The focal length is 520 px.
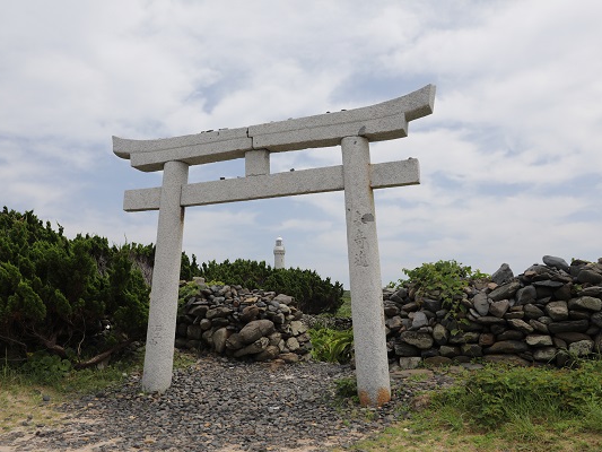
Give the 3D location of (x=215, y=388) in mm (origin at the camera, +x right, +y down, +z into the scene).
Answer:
(-1062, 2007, 6420)

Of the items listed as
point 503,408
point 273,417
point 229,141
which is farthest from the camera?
point 229,141

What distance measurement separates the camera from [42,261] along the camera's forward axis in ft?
22.3

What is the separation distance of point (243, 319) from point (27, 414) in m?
3.27

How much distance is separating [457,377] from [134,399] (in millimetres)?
3746

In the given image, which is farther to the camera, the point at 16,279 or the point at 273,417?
the point at 16,279

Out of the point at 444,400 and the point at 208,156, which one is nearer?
the point at 444,400

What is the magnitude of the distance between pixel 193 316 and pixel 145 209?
8.18ft

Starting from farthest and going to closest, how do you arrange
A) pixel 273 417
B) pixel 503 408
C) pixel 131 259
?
pixel 131 259, pixel 273 417, pixel 503 408

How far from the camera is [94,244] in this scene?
9479mm

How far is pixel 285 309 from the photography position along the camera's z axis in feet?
27.4

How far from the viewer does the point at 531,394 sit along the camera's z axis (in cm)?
445

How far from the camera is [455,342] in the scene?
261 inches

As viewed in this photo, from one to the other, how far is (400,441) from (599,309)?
3.52 m

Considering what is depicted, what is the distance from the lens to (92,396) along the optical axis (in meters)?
6.25

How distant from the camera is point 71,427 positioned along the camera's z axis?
5192 millimetres

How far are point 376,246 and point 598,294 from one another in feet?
10.1

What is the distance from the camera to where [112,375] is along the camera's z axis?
684 centimetres

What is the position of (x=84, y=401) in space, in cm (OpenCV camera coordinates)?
(-252, 204, 605)

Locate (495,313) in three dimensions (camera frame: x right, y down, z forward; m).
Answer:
(2.47, 1.11, 6.53)

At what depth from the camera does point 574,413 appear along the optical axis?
424 cm

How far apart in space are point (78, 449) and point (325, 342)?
15.8 ft

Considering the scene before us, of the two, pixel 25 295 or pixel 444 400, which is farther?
pixel 25 295
